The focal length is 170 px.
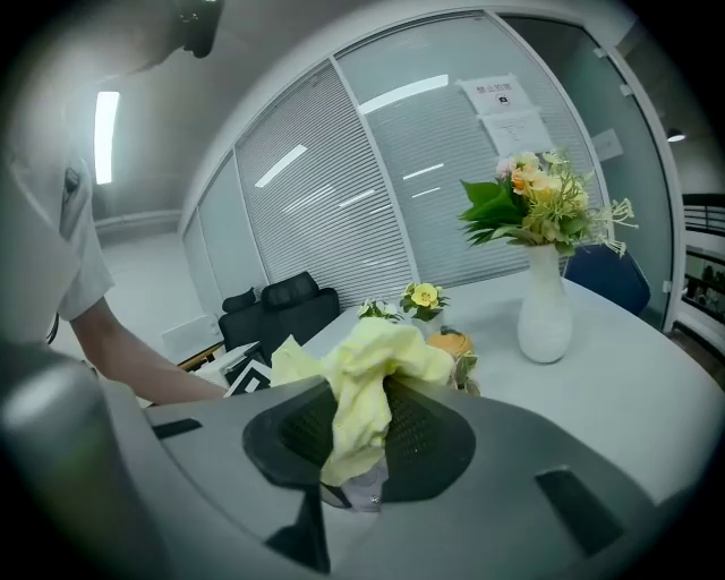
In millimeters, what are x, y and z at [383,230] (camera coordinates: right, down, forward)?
(114, -296, 837)

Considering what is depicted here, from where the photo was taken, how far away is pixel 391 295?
91.3cm

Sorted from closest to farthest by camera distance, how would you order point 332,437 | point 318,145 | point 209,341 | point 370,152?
1. point 332,437
2. point 370,152
3. point 318,145
4. point 209,341

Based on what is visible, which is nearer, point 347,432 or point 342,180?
point 347,432

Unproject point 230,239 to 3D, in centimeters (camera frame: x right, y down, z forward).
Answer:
(-125.0, -47.3, 137.7)

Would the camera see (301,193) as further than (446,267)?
Yes

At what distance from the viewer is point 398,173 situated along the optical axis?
73.8 centimetres

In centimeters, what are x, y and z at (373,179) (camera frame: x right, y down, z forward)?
(6.3, -55.6, 78.2)

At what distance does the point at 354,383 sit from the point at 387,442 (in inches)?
2.13

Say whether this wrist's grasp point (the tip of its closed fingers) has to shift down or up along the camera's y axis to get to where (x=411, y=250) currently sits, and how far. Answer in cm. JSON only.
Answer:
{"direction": "up", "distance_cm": 23.8}

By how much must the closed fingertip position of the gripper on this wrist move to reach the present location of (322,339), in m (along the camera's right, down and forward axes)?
(-0.146, 0.148, 0.548)

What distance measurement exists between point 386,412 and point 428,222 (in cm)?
82.9

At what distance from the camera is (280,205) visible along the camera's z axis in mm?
1044

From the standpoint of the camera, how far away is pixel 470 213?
0.680 ft

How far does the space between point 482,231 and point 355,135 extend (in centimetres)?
92.5

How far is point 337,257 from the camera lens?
98.0 centimetres

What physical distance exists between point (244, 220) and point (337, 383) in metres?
1.627

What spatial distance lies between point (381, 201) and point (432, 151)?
35.0 cm

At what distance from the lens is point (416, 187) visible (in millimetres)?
727

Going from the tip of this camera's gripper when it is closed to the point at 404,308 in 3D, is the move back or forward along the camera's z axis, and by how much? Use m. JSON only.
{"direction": "forward", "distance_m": 0.316}

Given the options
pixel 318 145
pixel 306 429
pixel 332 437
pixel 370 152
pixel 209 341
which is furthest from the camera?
pixel 209 341

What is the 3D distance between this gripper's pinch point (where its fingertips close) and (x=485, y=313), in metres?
0.505

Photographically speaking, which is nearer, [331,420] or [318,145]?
[331,420]

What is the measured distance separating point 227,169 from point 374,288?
5.891 feet

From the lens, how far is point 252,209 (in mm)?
1164

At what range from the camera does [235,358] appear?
2.563 feet

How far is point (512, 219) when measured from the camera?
17.9 centimetres
